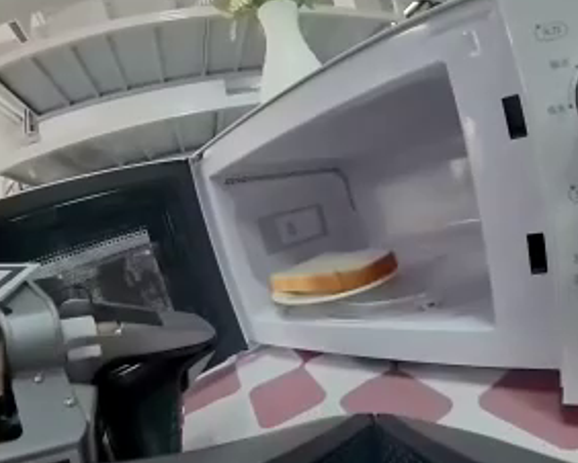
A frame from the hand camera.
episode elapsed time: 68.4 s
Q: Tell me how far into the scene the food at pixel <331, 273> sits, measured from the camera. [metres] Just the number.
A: 0.312
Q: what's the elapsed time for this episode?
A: 68.4 s
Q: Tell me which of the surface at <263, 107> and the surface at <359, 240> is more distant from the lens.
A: surface at <359, 240>
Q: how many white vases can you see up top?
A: There's one white vase.
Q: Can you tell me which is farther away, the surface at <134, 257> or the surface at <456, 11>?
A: surface at <134, 257>
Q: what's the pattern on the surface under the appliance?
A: red and white checks
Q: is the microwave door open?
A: Yes, the door is open.
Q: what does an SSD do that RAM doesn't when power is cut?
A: An SSD keeps its stored data without power.
